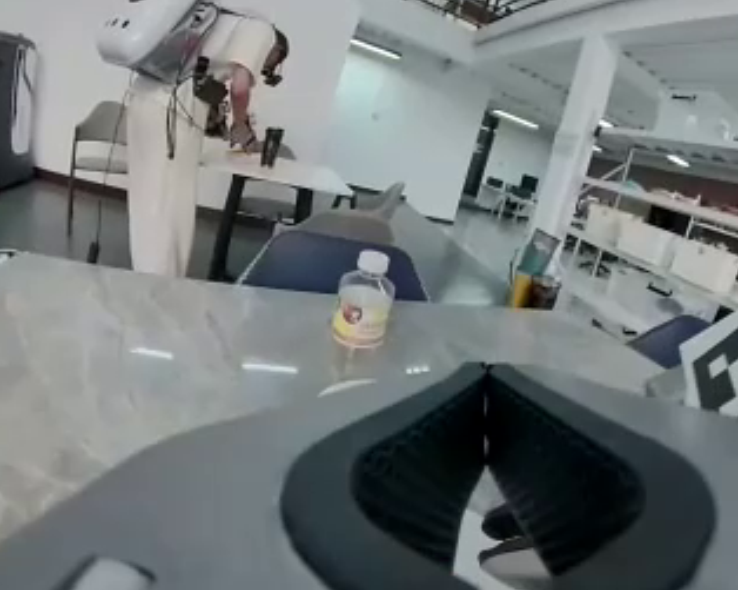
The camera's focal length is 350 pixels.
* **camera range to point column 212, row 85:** 1.14 metres
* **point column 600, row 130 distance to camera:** 2.06 metres
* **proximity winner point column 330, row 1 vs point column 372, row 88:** point column 330, row 1
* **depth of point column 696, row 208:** 1.40 metres
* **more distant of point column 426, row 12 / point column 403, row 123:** point column 403, row 123
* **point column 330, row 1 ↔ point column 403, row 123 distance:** 2.96 metres
